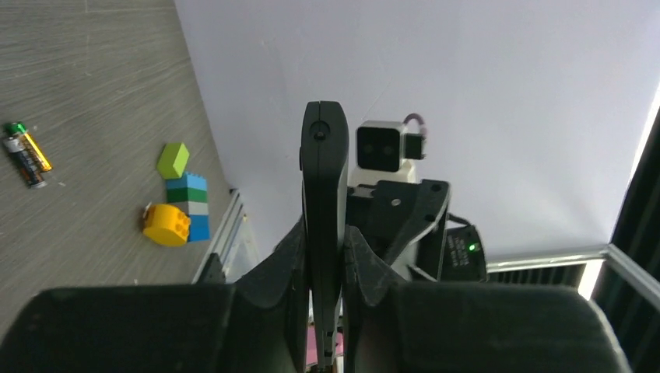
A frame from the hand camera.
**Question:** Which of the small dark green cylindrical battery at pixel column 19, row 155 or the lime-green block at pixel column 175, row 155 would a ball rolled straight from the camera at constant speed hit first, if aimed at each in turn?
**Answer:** the small dark green cylindrical battery

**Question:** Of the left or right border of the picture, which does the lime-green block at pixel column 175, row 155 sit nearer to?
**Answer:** left

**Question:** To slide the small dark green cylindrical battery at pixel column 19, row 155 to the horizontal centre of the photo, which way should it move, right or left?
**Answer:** right

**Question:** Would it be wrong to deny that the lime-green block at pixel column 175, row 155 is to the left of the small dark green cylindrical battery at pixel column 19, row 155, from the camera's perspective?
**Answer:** no

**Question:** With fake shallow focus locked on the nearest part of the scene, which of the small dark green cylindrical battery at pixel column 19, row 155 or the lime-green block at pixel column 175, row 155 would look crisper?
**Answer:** the small dark green cylindrical battery

